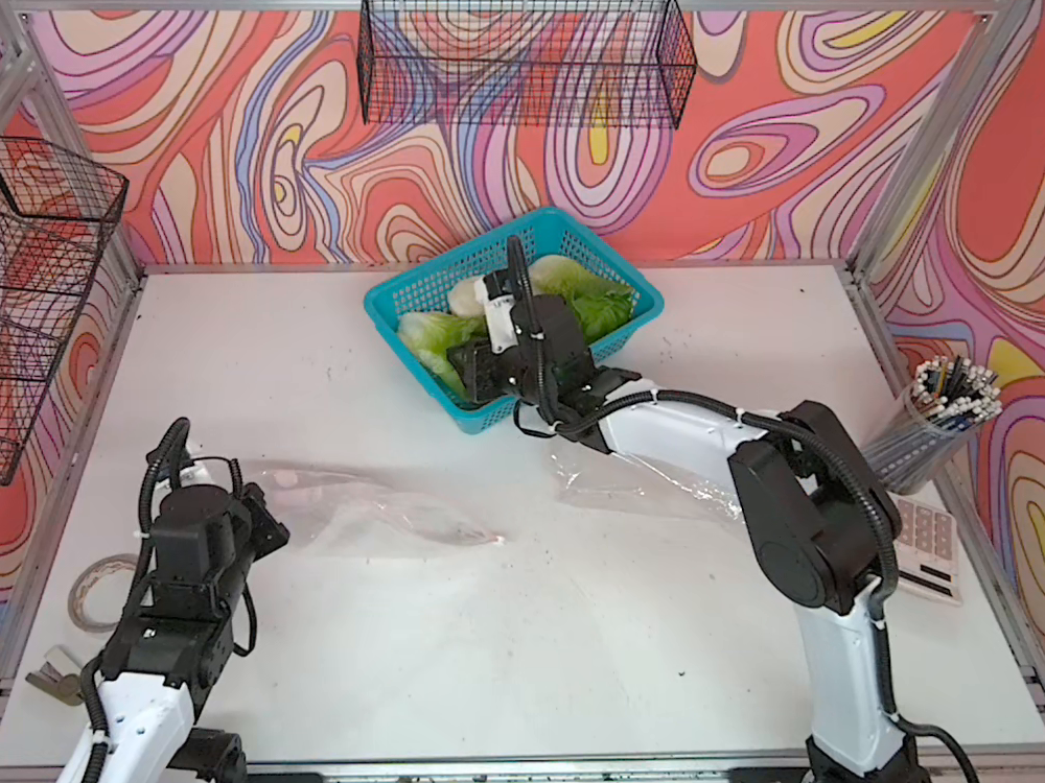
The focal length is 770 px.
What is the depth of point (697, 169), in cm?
113.9
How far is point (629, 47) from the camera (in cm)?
100.0
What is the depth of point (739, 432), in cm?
59.5
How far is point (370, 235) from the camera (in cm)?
121.8
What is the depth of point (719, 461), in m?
0.595
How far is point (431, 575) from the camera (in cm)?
91.0
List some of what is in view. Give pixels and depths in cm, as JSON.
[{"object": "aluminium frame", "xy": [29, 54], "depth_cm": 93.7}]
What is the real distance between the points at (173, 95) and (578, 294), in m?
0.608
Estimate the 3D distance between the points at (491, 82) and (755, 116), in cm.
37.1
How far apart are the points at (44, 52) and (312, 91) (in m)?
0.337
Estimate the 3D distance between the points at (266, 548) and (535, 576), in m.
0.327
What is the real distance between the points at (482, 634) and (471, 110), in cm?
68.1
